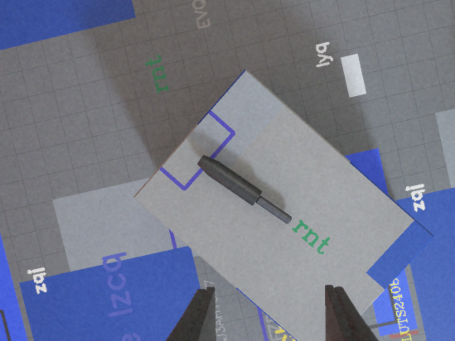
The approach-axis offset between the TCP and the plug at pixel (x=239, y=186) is 0.067 m.
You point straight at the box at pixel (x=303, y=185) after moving 0.016 m to the right and 0.025 m up.
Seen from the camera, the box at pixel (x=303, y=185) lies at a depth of 0.187 m.
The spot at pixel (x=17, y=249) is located 0.202 m from the end effector's fingertips.
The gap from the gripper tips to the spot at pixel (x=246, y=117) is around 0.095 m.
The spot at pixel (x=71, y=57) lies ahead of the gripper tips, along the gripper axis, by 0.130 m.
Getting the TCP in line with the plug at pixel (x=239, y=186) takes 0.013 m to the left and 0.026 m up.
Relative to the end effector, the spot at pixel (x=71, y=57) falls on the left.
